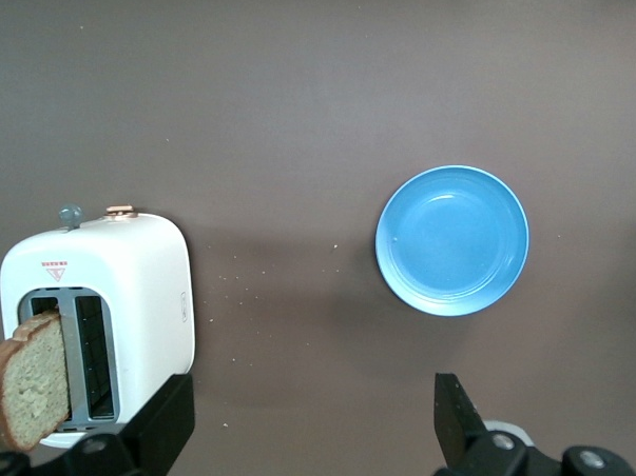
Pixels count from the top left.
Sweeping sideways from the photo's centre, which direction gets you to the toaster seen at column 113, row 273 before you hit the edge, right or left?
[A] left
[B] right
A
On which side should I place a label so it stays clear of the blue plate seen at column 454, row 234, right or left?
[A] left
[B] right
A
